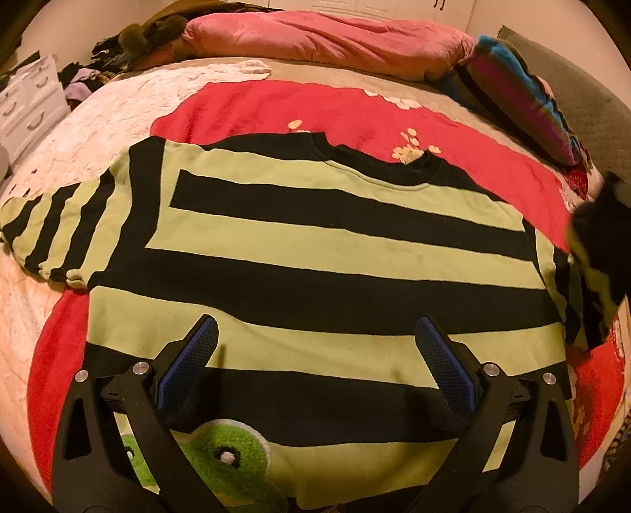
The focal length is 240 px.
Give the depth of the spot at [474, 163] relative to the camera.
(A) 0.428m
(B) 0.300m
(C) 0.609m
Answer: B
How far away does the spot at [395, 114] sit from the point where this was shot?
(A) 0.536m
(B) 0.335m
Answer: B
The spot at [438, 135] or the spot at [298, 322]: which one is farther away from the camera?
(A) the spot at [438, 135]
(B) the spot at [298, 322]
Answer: A
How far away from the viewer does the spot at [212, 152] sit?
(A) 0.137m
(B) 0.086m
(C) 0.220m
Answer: C
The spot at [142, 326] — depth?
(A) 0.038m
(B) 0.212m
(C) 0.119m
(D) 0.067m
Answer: C
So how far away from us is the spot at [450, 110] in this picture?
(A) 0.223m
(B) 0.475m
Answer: B
